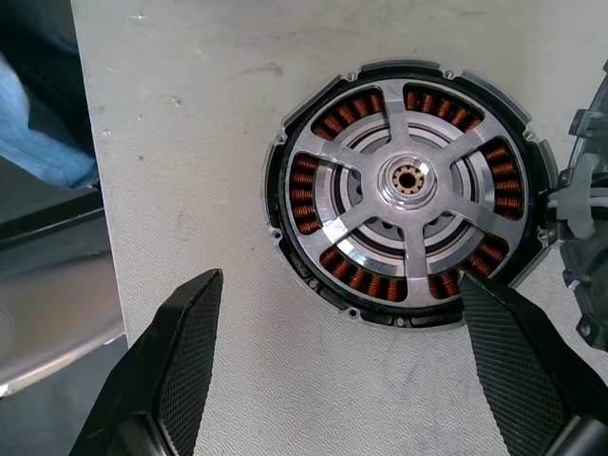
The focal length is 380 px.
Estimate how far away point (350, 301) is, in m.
0.123
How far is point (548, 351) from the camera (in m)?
0.069
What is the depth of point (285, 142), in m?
0.127
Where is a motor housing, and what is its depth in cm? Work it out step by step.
Location: (408, 190)
Edge pixels: (298, 277), (520, 107)
Size in the image = √((520 - 298)² + (277 - 107)²) = 280 px
Real size ≈ 8.8 cm
Depth = focal length × real size / size in the image = 380 × 8.8 / 280 = 11.9 cm
